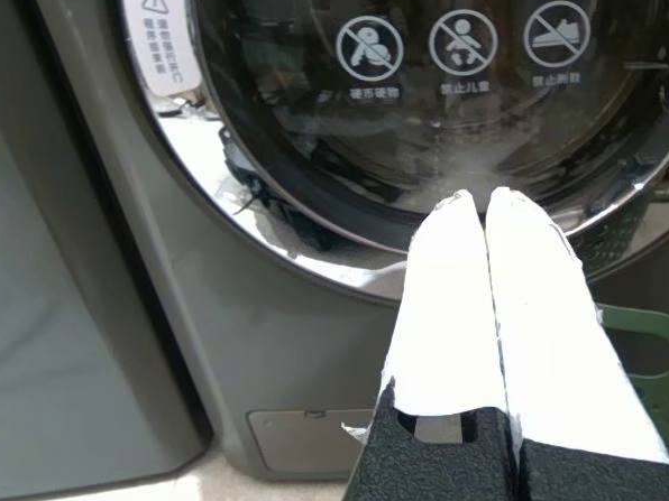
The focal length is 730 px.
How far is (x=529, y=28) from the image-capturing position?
1.794ft

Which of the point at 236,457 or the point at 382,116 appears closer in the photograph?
the point at 382,116

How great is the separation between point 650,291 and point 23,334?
2.106 feet

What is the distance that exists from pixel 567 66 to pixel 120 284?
19.68 inches

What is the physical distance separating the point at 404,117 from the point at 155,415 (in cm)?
49.8

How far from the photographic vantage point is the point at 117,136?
0.65 metres

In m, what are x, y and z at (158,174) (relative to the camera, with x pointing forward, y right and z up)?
(0.658, -0.150, 0.067)

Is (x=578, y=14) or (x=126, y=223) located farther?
(x=126, y=223)

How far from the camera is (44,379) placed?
845 millimetres

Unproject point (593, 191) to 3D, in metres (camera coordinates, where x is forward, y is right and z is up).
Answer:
(0.619, 0.226, 0.052)

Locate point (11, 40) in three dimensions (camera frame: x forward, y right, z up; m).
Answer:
(0.643, -0.267, 0.176)

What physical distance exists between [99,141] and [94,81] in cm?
6.8

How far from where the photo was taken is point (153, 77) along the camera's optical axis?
1.960 feet

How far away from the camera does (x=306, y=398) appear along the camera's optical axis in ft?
2.66

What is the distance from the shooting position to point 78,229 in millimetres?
745

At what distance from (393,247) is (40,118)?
334mm

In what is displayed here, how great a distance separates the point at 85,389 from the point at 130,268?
0.16 m

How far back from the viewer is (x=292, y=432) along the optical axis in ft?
2.78

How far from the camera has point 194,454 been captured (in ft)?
3.14

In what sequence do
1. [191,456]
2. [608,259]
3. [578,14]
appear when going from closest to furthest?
[578,14], [608,259], [191,456]

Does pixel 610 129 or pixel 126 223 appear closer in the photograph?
pixel 610 129

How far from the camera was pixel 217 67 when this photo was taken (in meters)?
0.59

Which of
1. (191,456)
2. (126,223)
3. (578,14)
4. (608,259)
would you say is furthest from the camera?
(191,456)
